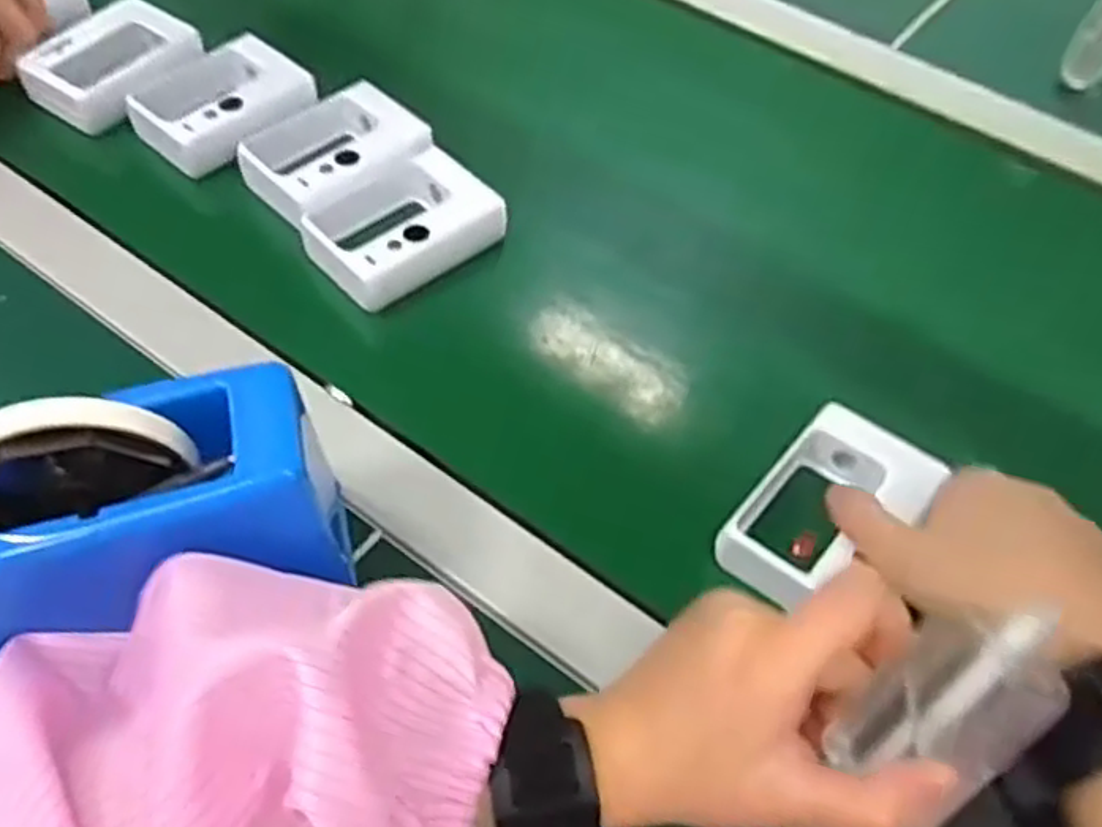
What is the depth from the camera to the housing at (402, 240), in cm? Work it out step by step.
Opposite edges: (323, 272), (483, 181)
Real span across the line of sight: about 10.0 cm
Span in the image = sqrt((483 - 323)^2 + (272 - 181)^2) = 184 px
Focal length: about 920 px
Distance = focal length * real span / span in the image = 920 * 10.0 / 184 = 50.0 cm
